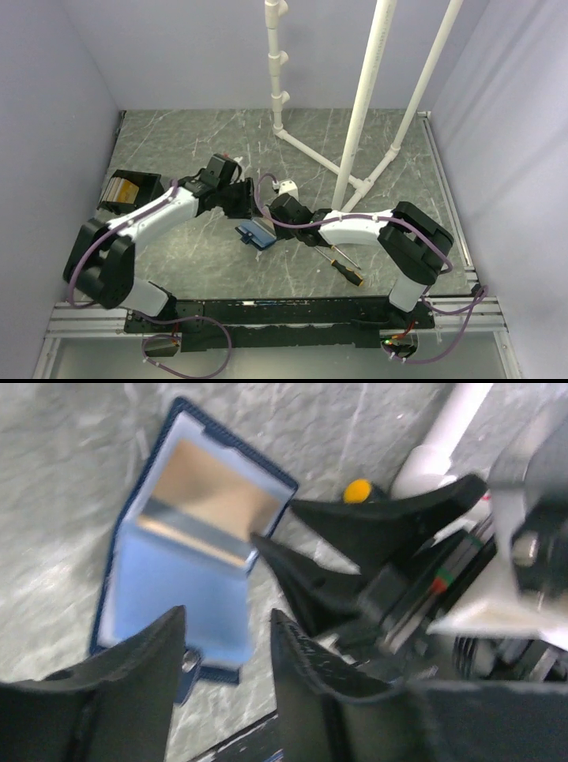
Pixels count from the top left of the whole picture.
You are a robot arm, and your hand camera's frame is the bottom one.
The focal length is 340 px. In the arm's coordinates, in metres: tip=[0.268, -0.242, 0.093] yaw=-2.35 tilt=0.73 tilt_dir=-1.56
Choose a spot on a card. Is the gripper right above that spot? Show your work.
Card: at (219, 490)
Where the gripper would land: (170, 566)
Offset right in the picture ≈ 0.039 m
Offset up in the picture ≈ 0.040 m
Picture right, in the arm's axes = (cos(yaw), sin(yaw)) = (cos(-2.35), sin(-2.35)) = (-0.703, -0.711)
Picture up, in the arm's axes = (-sin(yaw), cos(yaw)) = (0.711, -0.703)
Move = offset right × picture right + offset up × picture up = 0.039 × (-0.703, -0.711) + 0.040 × (0.711, -0.703) = (0.001, -0.056) m
New position = tip + move = (0.268, -0.242) + (0.001, -0.056) = (0.269, -0.298) m
Length of the move = √(0.001² + (-0.056)²) = 0.056 m
Lined up (within 0.02 m)? 0.056 ≥ 0.02, so no
